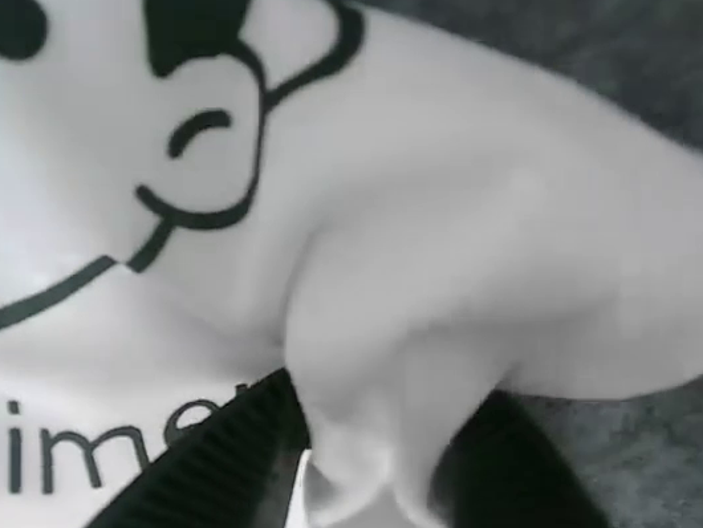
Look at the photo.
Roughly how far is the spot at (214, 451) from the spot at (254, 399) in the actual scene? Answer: about 14 mm
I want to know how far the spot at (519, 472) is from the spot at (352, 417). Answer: about 36 mm
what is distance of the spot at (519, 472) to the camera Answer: about 94 mm
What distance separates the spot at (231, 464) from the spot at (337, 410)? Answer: about 28 mm
